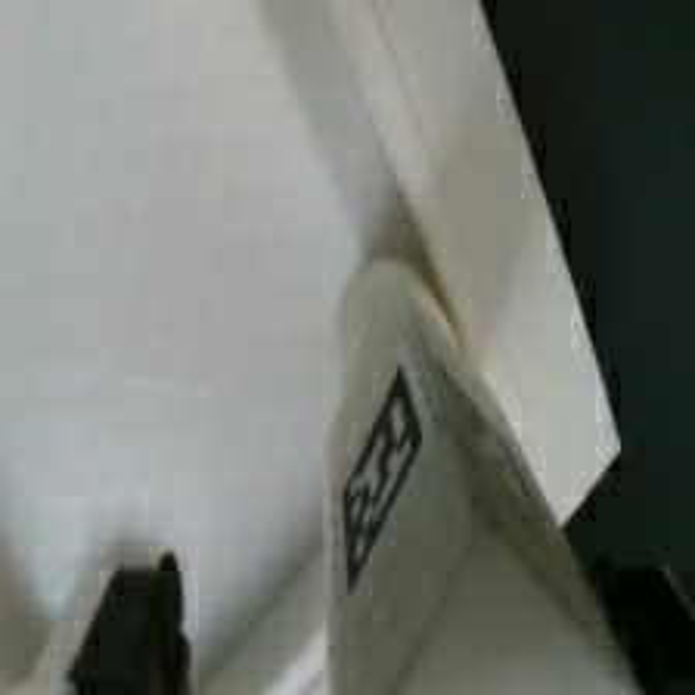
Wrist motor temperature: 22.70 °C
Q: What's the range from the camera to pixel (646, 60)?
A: approximately 0.151 m
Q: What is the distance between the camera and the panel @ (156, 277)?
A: approximately 0.143 m
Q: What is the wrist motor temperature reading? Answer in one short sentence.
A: The wrist motor temperature is 22.70 °C.
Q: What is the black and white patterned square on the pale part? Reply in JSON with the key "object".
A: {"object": "fiducial marker tag"}
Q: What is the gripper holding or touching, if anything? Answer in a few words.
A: Nothing that can be clearly seen
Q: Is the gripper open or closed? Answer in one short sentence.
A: The gripper looks open, with its dark fingers far apart.
